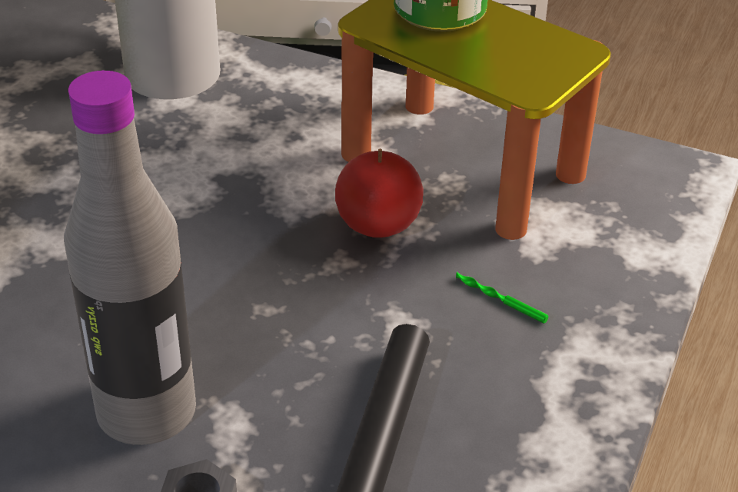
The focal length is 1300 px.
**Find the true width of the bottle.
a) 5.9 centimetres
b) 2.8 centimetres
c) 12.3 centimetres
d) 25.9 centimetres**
a) 5.9 centimetres

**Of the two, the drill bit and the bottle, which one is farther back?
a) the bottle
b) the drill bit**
b) the drill bit

